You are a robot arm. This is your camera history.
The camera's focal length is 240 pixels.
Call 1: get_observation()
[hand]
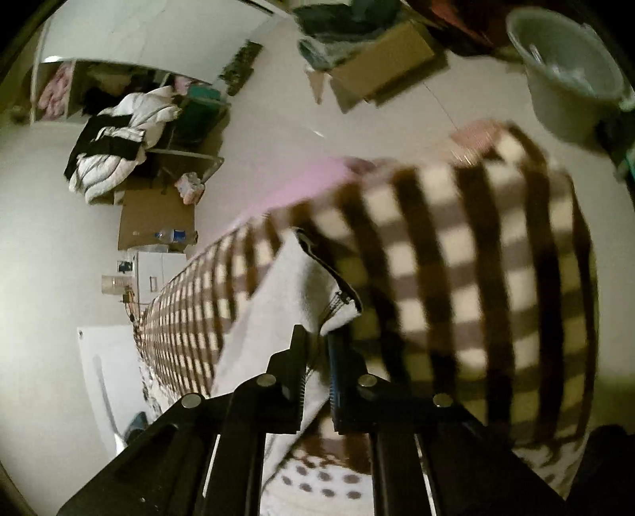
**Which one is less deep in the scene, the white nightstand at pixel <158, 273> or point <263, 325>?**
point <263, 325>

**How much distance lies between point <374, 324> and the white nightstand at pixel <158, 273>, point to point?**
about 5.7 ft

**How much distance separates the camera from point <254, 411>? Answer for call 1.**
about 0.2 ft

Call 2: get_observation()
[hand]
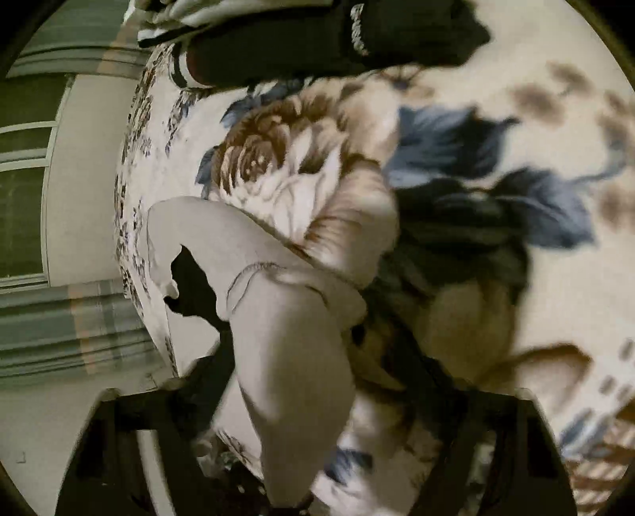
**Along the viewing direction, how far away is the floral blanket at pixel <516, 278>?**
about 0.3 ft

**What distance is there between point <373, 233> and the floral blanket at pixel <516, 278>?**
about 0.3 ft

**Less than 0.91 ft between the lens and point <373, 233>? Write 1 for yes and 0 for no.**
1

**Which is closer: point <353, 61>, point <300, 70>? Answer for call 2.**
point <353, 61>

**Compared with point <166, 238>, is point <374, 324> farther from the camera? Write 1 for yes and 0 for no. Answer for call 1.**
0

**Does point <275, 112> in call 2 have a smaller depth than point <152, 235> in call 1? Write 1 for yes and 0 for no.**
1

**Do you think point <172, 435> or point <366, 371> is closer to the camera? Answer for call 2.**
point <172, 435>

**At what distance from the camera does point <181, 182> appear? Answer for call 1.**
about 5.0 ft

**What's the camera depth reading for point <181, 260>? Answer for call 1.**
about 5.2 ft

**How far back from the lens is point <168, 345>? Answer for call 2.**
about 1.4 ft

